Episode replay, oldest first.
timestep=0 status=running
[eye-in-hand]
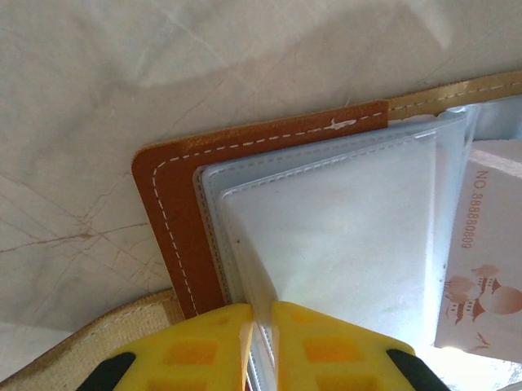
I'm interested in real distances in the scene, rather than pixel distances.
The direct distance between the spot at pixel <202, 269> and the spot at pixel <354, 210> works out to four centimetres.
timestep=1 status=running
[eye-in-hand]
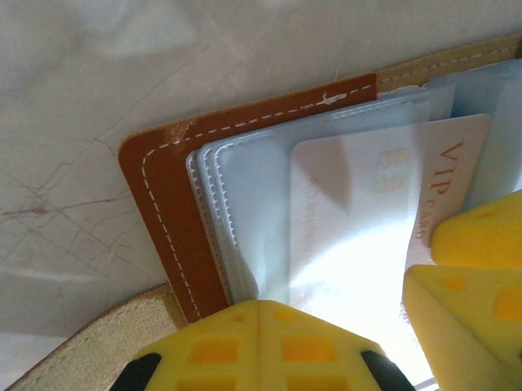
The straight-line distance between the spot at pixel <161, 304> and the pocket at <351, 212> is five centimetres.
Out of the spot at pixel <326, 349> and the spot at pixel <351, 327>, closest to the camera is the spot at pixel <326, 349>.
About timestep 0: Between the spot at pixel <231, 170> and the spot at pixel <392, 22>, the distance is five centimetres.
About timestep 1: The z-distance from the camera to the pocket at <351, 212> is eight centimetres.
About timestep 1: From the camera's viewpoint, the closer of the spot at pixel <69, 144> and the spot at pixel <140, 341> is the spot at pixel <69, 144>.
